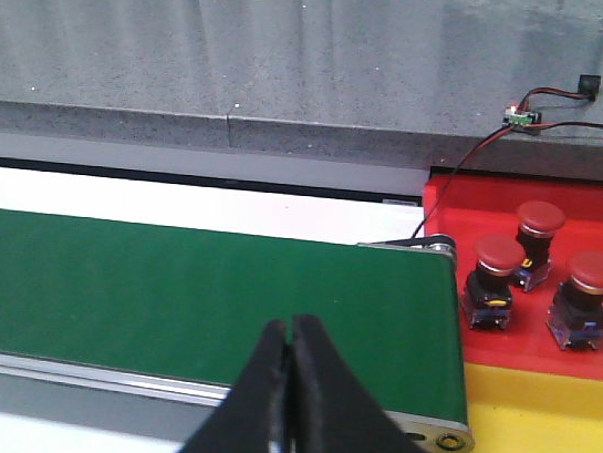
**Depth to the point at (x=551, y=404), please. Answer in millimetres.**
402 mm.

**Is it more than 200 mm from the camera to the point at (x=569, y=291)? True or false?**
True.

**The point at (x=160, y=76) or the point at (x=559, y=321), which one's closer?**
The point at (x=559, y=321).

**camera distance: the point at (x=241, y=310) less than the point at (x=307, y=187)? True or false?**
True.

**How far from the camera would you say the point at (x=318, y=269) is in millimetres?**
426 mm.

